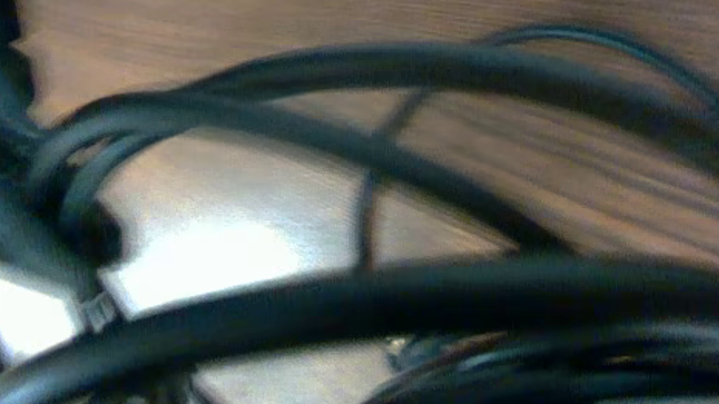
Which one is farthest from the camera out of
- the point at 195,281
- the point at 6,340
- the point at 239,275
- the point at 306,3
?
the point at 6,340

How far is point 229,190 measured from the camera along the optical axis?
0.916 ft

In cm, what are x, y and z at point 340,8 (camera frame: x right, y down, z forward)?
(-1.0, -9.3, 23.8)

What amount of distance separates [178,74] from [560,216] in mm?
245

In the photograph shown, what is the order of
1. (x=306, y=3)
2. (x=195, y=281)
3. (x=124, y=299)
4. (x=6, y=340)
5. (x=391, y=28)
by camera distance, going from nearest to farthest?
(x=391, y=28), (x=306, y=3), (x=195, y=281), (x=124, y=299), (x=6, y=340)

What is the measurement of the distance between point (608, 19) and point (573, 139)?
41mm

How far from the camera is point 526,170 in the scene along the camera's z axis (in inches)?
7.32

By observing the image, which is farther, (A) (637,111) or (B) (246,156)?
(B) (246,156)

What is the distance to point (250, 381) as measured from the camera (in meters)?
0.264

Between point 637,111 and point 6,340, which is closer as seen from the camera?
point 637,111

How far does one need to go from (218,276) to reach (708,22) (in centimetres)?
24.3

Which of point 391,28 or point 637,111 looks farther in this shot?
point 391,28

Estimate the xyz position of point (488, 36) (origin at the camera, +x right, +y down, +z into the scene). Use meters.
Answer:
(0.049, -0.064, 0.196)

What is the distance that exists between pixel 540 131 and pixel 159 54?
0.255 m

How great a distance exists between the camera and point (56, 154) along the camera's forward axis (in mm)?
97

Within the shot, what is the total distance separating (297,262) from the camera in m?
0.248

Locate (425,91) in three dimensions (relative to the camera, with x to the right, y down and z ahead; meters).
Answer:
(0.027, -0.046, 0.211)

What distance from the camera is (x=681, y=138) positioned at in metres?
0.160

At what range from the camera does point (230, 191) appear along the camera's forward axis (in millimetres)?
278

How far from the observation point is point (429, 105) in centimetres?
20.9

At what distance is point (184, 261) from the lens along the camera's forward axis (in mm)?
301

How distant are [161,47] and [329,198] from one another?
0.179 metres

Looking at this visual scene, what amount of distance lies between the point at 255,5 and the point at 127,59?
13.4 cm
